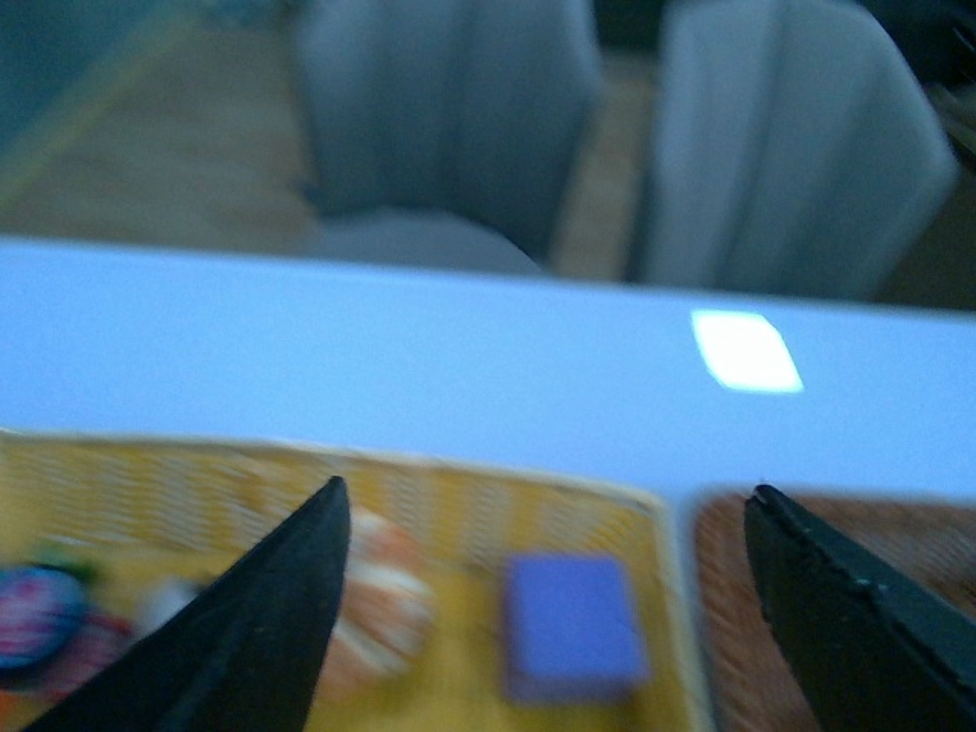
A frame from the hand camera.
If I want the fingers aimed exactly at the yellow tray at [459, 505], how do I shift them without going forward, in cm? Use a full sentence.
To center the yellow tray at [459, 505] on the tool axis, the gripper moves 2.4 cm left and 17.2 cm down.
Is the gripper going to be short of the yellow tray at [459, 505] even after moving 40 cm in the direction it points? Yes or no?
no
